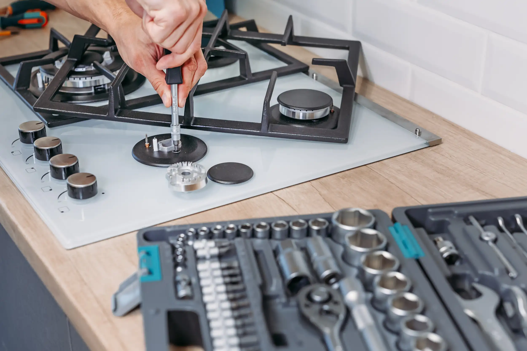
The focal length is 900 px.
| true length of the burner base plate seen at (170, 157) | 3 inches |
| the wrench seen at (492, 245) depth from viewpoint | 33 inches |
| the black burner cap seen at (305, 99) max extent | 3 inches |
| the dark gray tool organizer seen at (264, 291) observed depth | 31 inches |
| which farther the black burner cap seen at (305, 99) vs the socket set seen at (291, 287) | the black burner cap |
